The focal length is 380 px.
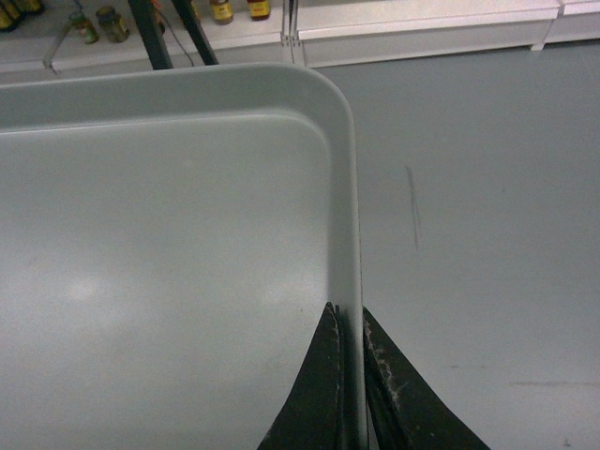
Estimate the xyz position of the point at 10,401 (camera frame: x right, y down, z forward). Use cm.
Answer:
(-8.1, 4.7, 10.1)

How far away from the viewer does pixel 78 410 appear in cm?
9.9

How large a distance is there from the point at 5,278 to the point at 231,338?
3.15 inches

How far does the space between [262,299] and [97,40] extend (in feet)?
5.701

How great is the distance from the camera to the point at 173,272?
11.6 centimetres

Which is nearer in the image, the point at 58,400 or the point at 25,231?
the point at 58,400

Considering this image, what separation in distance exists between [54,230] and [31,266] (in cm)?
1.4

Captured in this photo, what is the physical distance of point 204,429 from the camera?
95 millimetres

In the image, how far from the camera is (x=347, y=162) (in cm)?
11.4

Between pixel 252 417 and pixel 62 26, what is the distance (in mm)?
1957

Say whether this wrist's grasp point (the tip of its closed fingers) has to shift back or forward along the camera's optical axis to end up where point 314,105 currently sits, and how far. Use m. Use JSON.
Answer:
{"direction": "forward", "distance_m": 0.030}

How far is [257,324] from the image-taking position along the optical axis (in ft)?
0.347

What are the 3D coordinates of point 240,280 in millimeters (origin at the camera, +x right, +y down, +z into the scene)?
(-20, 15, 113)

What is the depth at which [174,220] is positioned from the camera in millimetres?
126

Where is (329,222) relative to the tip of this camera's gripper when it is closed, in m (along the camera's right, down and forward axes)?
(-0.002, -0.025, 0.017)

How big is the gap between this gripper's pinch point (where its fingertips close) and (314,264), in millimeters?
18

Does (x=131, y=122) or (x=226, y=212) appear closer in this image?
(x=226, y=212)

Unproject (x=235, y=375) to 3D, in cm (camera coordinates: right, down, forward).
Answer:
(-1.9, 3.9, 10.0)

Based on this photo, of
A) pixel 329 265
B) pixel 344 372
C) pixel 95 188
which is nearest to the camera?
pixel 344 372

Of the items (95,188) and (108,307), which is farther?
(95,188)

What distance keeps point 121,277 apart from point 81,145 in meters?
0.064

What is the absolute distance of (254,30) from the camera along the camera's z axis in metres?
1.355

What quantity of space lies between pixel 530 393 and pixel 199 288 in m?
0.901

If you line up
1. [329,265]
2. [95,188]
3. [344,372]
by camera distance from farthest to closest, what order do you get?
[95,188] → [329,265] → [344,372]

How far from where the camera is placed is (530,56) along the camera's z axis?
1358mm

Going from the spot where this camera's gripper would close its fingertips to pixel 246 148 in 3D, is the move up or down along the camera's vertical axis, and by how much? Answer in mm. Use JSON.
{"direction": "up", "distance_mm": 53}

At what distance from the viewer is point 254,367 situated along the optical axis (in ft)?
0.330
